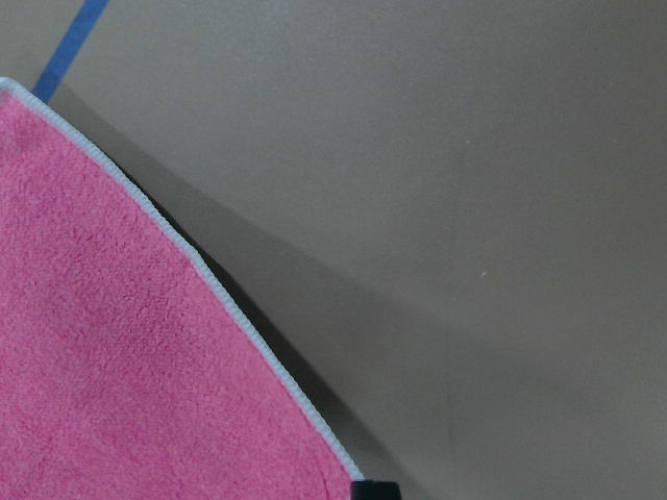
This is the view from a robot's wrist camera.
Find the depth of the surface at (116, 296). (in centimeters) Reply in plain English. Answer: The photo places the surface at (116, 296) at a depth of 20.8 centimeters.
What's the distance to the surface at (398, 453) from the camera position? (in centimeters) Reply in plain English. Answer: From the viewpoint of this photo, the surface at (398, 453) is 20.5 centimeters away.
From the viewpoint of this shot, is the surface at (40, 106) under 45 centimeters away? True or false? Answer: True
Please identify which of the surface at (331, 449) and the surface at (153, 243) is nearest the camera. Reply in plain English. Answer: Of the surface at (331, 449) and the surface at (153, 243), the one in front from the camera's view is the surface at (331, 449).
